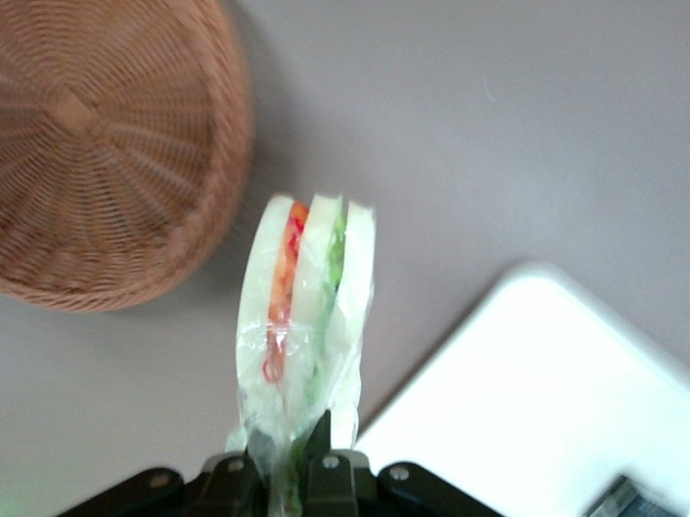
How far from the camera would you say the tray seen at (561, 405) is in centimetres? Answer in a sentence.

Its depth is about 38.0 centimeters.

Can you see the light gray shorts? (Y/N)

N

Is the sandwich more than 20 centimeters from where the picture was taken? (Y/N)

N

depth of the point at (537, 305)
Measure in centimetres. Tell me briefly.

About 35.7 centimeters from the camera.

